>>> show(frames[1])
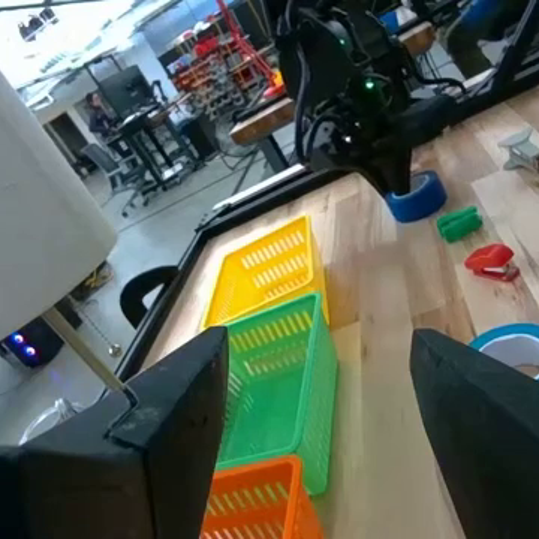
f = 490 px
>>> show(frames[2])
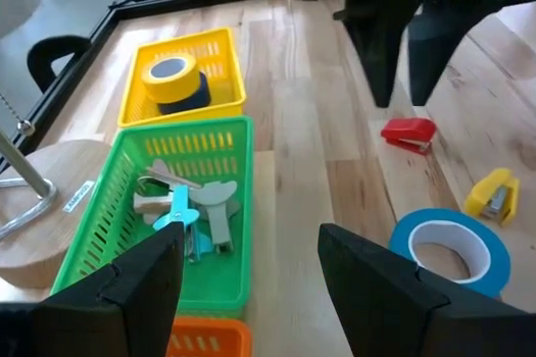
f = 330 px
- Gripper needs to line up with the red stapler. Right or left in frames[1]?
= right
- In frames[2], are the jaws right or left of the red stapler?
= left
